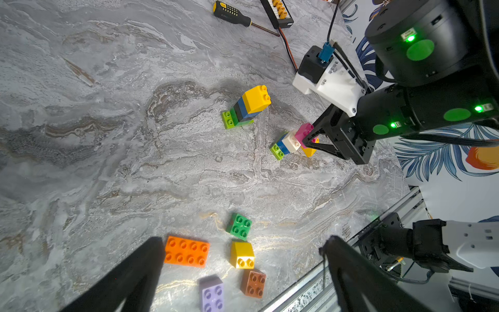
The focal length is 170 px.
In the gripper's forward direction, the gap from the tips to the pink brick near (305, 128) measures 10 in.
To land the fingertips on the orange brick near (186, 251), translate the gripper 3 in left, 6 in down and 4 in forward.
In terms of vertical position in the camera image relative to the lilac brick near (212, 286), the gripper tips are further up.
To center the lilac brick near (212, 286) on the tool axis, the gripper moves 2 in left and 8 in down.
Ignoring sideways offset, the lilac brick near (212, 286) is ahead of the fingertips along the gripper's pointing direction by 3 in.
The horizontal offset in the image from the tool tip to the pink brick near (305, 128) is 5 in right.
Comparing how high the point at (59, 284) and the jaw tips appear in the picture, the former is lower.
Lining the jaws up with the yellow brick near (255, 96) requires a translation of 1 in right and 1 in up.
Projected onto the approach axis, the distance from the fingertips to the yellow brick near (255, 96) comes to 9 in.
